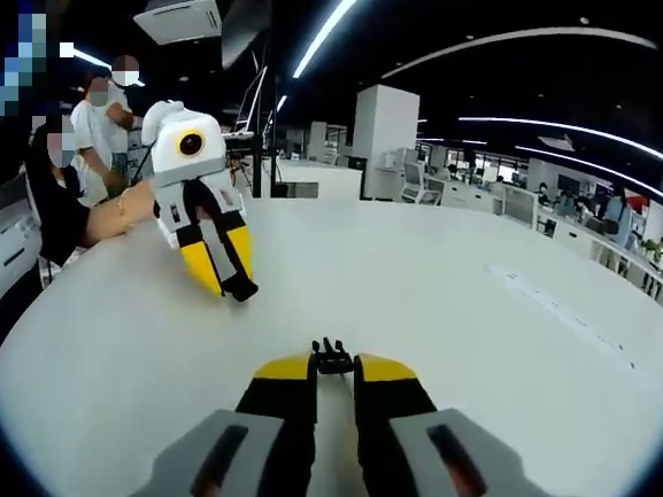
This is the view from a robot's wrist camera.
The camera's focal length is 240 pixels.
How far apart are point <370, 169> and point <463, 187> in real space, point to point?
about 1.93 meters
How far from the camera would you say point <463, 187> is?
about 2.26 meters
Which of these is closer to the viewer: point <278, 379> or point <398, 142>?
point <278, 379>
